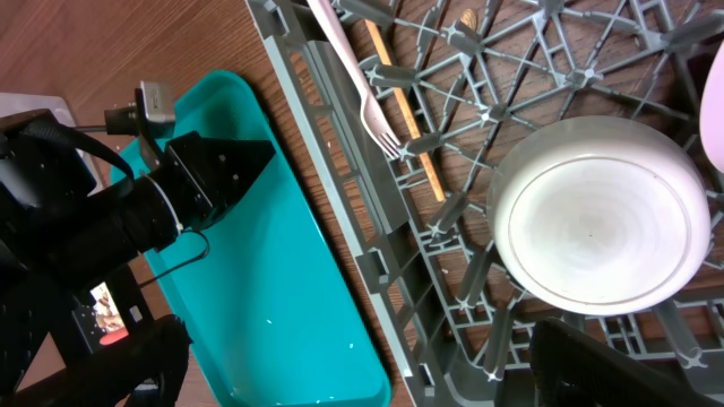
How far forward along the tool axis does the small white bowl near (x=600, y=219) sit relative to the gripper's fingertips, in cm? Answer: 9.6 centimeters
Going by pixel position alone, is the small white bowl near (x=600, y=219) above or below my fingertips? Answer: above
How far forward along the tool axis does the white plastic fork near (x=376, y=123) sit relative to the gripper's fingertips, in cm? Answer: 23.1 centimeters
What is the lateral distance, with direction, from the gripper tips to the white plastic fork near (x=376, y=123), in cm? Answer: 1.2 centimeters right
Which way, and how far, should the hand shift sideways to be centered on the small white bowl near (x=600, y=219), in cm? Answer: 12.3 centimeters right
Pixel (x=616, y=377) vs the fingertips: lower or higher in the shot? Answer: lower
